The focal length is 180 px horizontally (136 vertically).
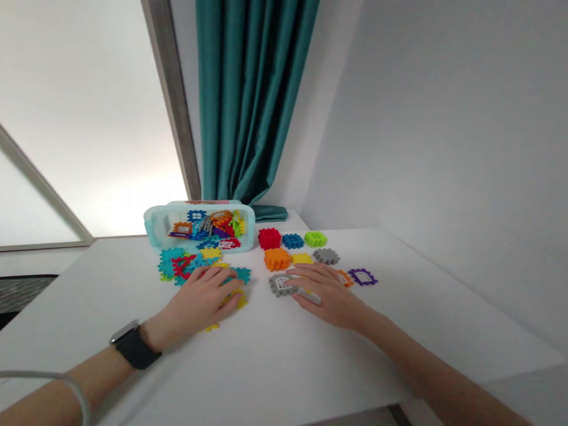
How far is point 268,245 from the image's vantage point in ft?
1.627

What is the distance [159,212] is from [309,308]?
1.347 ft

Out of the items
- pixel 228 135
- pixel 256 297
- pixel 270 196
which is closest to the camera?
pixel 256 297

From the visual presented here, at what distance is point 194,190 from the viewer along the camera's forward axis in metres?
1.036

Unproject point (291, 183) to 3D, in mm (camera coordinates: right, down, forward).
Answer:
(47, -249, 1188)

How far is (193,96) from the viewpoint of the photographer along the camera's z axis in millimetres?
722

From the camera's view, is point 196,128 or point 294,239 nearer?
point 294,239

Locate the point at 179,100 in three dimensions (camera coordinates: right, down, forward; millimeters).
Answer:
(-429, -614, 711)

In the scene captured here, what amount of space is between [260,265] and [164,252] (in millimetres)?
237

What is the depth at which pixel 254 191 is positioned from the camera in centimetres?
111.1

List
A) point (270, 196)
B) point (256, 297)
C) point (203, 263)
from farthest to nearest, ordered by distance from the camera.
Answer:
point (270, 196) > point (203, 263) > point (256, 297)

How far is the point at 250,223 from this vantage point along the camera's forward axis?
17.47 inches

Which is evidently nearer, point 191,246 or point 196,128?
point 191,246

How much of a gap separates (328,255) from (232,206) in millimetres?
297

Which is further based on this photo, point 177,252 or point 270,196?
point 270,196

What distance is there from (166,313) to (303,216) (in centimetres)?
104.5

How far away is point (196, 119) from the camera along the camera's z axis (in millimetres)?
782

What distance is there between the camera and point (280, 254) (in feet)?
1.448

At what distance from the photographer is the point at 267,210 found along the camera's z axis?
3.928 feet

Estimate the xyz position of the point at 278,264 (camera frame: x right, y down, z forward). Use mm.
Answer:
(-13, 161, 433)

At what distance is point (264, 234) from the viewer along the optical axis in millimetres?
502

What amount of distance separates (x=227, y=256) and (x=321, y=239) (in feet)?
0.873

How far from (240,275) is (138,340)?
0.717 feet
